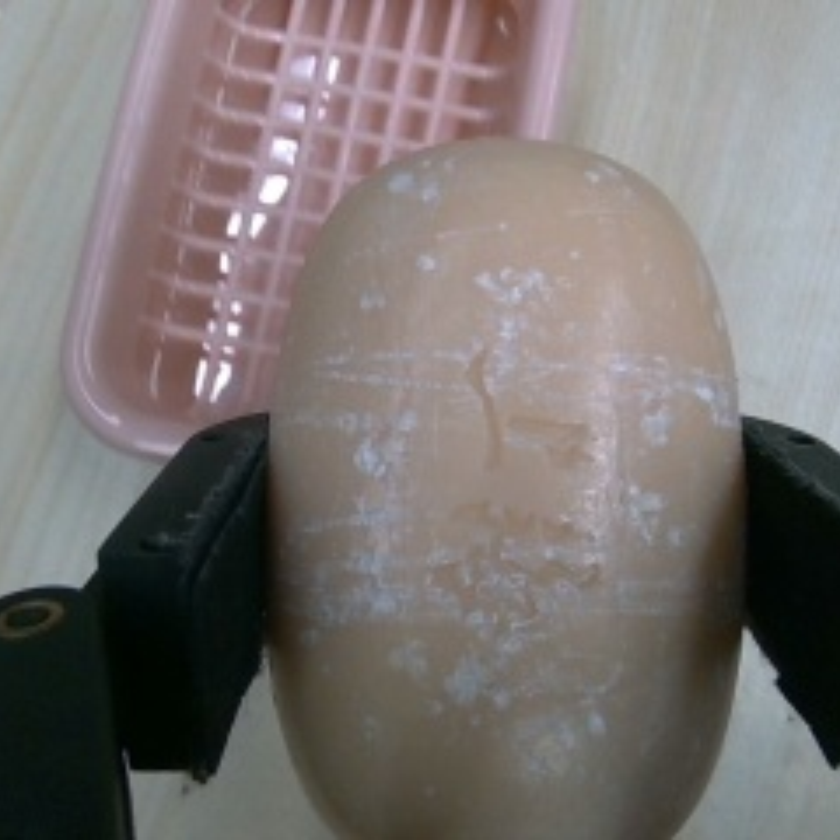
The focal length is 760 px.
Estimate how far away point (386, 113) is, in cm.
17.3
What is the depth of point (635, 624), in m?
0.07
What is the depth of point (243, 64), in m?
0.17
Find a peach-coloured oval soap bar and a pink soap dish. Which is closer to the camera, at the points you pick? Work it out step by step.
Peach-coloured oval soap bar: at (505, 488), depth ~ 7.3 cm
Pink soap dish: at (267, 194), depth ~ 17.0 cm
Depths: 7.3 < 17.0
Closer to the camera: peach-coloured oval soap bar
